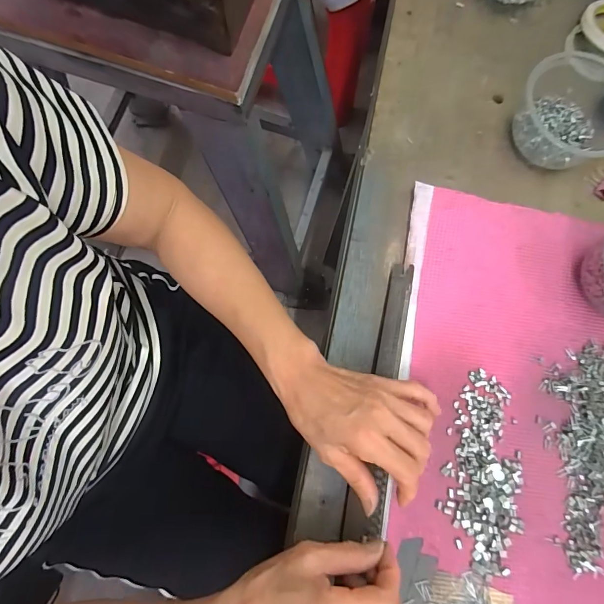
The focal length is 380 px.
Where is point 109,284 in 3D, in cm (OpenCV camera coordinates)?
(-14.3, -1.4, 28.3)

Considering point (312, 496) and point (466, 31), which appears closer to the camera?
point (312, 496)

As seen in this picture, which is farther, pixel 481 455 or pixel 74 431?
pixel 481 455

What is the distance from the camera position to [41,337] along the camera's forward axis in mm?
230

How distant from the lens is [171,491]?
534mm

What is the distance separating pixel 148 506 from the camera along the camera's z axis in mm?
518

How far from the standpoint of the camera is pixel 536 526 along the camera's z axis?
13.29 inches

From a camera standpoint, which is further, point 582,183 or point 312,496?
point 582,183

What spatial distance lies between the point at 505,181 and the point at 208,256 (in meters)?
0.337

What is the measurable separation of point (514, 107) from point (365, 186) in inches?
7.99

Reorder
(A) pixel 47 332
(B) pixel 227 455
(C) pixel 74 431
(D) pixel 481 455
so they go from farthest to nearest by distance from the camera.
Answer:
(B) pixel 227 455, (D) pixel 481 455, (C) pixel 74 431, (A) pixel 47 332

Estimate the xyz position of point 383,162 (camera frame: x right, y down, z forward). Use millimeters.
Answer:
(90, -154, 411)

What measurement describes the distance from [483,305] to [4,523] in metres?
0.417

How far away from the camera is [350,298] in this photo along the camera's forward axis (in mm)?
381

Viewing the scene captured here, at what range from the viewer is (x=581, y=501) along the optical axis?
0.340 metres

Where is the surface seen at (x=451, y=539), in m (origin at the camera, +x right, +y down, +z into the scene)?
(0.133, 0.209, 0.332)

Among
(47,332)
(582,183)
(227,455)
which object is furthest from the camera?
(227,455)

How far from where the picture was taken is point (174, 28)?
45.2 cm

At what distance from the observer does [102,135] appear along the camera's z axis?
0.270m

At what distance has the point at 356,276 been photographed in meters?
0.386

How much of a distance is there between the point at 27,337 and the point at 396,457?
255 mm

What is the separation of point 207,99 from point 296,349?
14.36 inches

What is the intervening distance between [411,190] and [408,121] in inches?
3.33
